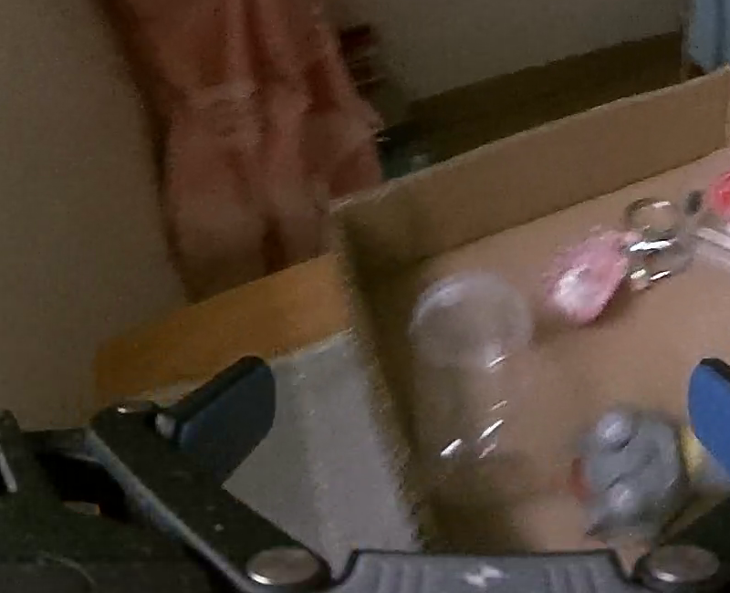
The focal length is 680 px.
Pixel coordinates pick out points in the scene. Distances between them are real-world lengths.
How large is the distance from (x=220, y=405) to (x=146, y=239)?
64.4 centimetres

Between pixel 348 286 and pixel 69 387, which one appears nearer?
pixel 348 286

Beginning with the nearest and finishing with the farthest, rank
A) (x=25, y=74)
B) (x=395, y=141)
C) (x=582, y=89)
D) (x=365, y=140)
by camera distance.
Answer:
(x=25, y=74) → (x=365, y=140) → (x=395, y=141) → (x=582, y=89)

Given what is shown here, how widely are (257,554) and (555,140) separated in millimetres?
309

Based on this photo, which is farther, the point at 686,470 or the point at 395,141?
the point at 395,141

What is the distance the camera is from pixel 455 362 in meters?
0.32

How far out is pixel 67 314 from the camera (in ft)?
1.64

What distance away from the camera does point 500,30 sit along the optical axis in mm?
1177

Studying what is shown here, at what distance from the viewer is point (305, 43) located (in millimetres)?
844

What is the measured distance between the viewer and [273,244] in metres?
0.81

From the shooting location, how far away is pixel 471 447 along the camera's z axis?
0.30m

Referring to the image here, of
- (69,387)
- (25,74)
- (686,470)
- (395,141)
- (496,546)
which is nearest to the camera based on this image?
(686,470)

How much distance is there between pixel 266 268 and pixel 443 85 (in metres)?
0.62

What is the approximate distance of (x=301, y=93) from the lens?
0.82m

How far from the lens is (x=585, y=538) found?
264 mm

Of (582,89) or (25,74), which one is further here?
(582,89)

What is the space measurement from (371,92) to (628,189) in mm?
798

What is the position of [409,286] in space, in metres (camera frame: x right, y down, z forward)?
(0.024, -0.006, 0.366)

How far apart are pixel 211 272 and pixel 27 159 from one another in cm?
34.7

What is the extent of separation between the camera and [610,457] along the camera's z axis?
0.24m

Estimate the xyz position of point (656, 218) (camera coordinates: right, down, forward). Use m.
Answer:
(0.161, -0.041, 0.352)

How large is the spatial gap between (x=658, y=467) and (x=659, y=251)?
147mm

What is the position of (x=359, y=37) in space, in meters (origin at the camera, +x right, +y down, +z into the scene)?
(-0.017, -0.437, 1.104)
